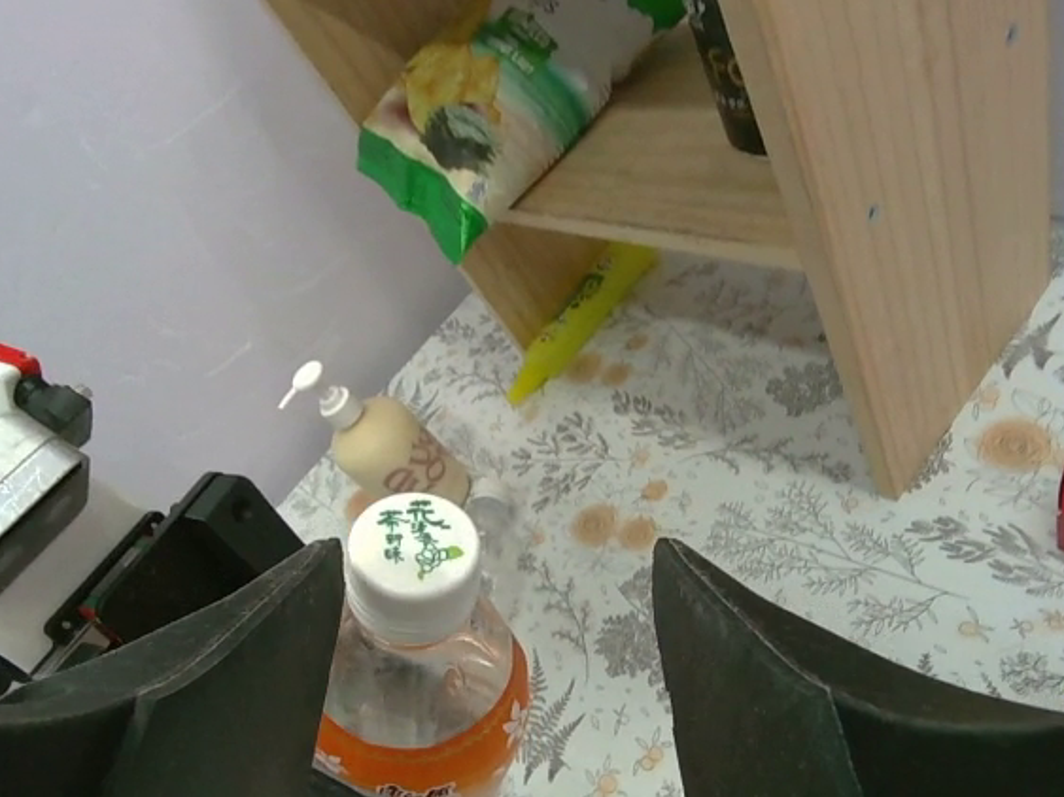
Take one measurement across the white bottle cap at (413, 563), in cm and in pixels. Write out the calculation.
Actual size ≈ 3.4 cm
Edge pixels: (413, 493), (413, 644)
Size in pixels = 644 - 493 = 151 px
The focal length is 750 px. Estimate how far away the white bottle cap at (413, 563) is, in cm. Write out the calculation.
Distance = focal length × actual size / size in pixels = 750 × 3.4 / 151 = 16.9 cm
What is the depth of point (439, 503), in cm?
17.0
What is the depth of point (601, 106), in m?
0.516
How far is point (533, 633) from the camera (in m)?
0.567
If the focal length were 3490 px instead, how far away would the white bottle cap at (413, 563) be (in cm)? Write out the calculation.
Distance = focal length × actual size / size in pixels = 3490 × 3.4 / 151 = 78.6 cm
